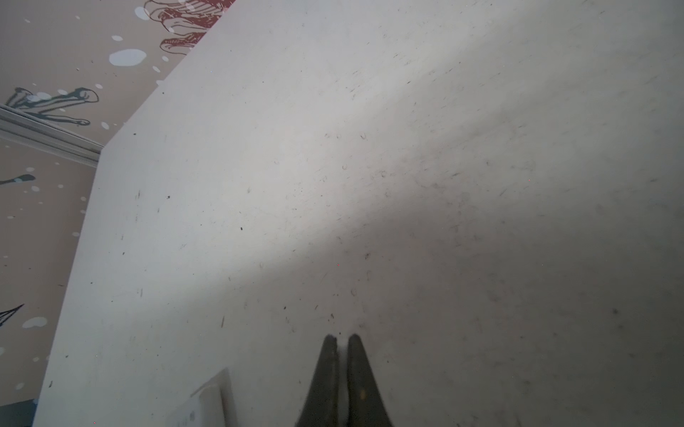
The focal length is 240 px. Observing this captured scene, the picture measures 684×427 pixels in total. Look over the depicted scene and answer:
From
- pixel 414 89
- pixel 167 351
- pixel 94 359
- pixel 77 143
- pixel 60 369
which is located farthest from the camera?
pixel 77 143

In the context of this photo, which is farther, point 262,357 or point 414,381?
point 262,357

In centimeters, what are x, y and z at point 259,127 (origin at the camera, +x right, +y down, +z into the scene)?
(-8.1, -7.5, 24.1)

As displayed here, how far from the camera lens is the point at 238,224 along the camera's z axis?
0.219m

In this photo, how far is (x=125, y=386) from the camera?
0.246 m

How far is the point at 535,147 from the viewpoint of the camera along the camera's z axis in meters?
0.116

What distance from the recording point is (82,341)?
0.329m

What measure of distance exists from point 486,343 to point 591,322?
0.038 m

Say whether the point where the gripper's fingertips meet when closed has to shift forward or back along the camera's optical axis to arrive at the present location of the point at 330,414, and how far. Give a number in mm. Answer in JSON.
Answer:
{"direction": "back", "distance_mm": 32}

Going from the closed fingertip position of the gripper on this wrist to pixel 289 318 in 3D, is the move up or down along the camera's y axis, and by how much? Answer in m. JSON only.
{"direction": "down", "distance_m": 0.019}

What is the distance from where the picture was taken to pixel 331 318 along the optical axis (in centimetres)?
14.8

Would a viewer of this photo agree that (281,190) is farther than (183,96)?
No

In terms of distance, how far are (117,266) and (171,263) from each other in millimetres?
146

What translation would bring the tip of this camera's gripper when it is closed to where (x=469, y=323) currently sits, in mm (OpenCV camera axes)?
(61, 0, 18)

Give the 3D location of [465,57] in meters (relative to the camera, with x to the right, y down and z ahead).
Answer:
(0.077, -0.086, 0.147)

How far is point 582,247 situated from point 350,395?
0.108 meters

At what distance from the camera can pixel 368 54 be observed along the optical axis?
7.50 inches

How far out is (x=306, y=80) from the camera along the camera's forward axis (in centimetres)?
22.1

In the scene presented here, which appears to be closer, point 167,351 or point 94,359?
point 167,351

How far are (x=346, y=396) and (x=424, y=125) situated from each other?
0.152 m

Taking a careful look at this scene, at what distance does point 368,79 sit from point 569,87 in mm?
118

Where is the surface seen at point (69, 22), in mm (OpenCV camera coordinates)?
(-428, -275, 379)

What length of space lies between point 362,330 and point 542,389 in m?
0.079

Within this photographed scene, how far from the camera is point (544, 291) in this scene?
10.2 centimetres

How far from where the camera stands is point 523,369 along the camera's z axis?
99 mm

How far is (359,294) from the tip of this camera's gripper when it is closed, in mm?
51

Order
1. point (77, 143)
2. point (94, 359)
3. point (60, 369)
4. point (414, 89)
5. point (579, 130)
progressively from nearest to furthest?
point (579, 130) → point (414, 89) → point (94, 359) → point (60, 369) → point (77, 143)
